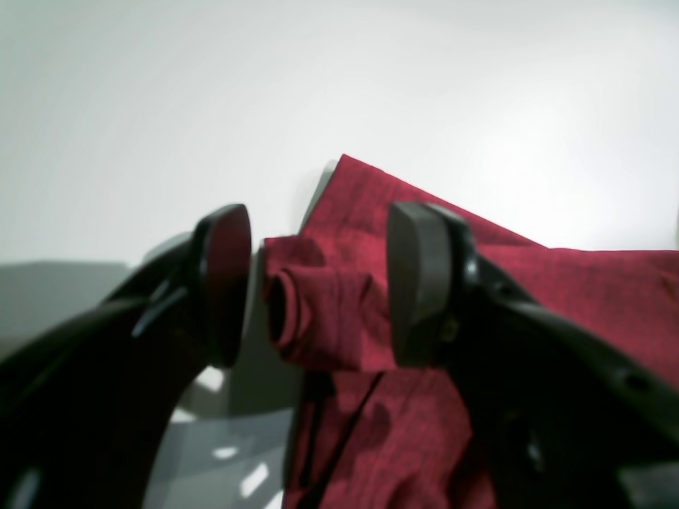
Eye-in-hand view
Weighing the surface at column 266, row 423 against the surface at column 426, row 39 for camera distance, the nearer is the surface at column 266, row 423.
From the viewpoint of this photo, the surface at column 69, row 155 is 16.1 centimetres away.
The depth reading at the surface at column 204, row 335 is 8.8 centimetres.
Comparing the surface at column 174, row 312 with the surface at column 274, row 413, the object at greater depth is the surface at column 274, row 413.
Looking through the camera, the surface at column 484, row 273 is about 8.4 centimetres away.
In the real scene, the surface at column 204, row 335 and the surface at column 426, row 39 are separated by 24.1 centimetres, point to point.
